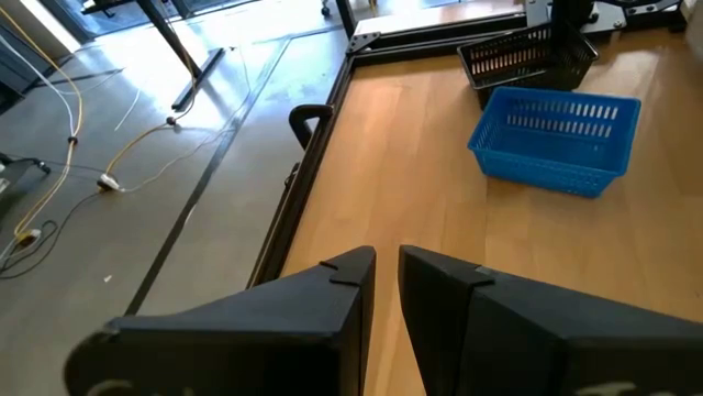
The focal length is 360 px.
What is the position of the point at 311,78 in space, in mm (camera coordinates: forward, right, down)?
(2712, -335, -945)

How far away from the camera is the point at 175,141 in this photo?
2.78 metres

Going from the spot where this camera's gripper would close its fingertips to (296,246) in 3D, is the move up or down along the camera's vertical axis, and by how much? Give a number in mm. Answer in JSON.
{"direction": "down", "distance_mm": 41}

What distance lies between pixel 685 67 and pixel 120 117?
396.1 centimetres

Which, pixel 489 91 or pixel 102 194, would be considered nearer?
pixel 489 91

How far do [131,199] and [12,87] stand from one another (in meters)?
2.72

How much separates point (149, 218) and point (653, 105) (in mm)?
2487

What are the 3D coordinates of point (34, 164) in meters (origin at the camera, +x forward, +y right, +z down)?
(3.087, -2.813, -0.336)

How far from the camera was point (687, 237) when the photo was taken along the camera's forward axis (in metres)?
0.35

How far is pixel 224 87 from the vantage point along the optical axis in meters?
3.07

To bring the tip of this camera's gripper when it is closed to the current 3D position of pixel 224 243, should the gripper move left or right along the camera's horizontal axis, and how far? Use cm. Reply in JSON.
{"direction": "left", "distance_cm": 71.1}

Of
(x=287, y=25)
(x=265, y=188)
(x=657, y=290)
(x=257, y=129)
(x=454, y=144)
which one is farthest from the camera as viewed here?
(x=287, y=25)

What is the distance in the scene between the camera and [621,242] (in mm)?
363

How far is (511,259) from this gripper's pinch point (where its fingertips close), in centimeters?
32.4

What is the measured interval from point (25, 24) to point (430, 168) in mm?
5363

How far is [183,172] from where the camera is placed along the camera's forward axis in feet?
8.12

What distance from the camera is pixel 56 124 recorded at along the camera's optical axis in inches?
142.26

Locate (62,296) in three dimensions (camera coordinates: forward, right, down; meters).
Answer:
(2.045, -1.705, 0.544)

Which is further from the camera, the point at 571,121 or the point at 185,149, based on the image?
the point at 185,149

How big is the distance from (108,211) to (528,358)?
297.6 cm

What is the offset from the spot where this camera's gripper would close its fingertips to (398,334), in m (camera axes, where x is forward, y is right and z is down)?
(0.264, 0.035, 0.120)

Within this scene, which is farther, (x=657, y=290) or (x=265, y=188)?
(x=265, y=188)

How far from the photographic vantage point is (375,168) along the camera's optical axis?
539mm

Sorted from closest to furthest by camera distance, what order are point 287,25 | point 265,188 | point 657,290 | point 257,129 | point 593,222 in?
point 657,290 → point 593,222 → point 265,188 → point 257,129 → point 287,25

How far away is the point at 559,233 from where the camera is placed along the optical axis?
388mm

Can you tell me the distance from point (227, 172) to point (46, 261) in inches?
52.50

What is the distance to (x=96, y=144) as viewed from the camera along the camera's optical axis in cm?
314.5
